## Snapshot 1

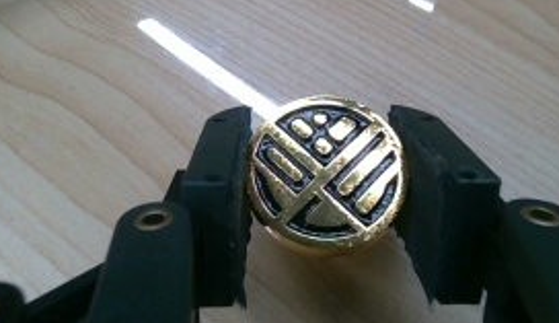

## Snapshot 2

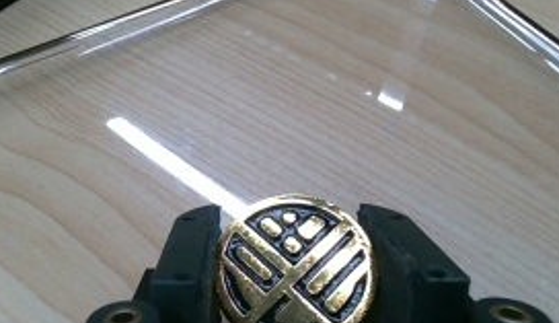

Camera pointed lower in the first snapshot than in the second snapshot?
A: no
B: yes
B: yes
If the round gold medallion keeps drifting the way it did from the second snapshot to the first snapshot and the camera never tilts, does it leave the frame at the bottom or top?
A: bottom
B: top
B: top
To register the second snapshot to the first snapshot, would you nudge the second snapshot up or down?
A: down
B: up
B: up
